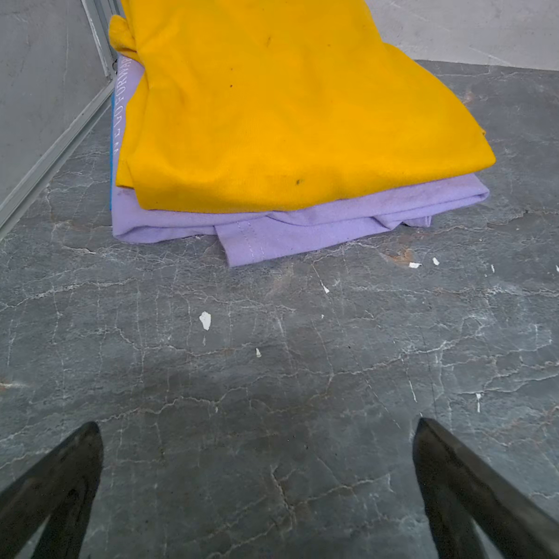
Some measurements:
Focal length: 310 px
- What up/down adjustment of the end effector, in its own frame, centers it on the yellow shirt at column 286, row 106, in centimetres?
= 8.4 up
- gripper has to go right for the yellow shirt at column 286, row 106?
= Yes.
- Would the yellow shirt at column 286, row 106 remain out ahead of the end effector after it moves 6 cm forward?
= Yes.
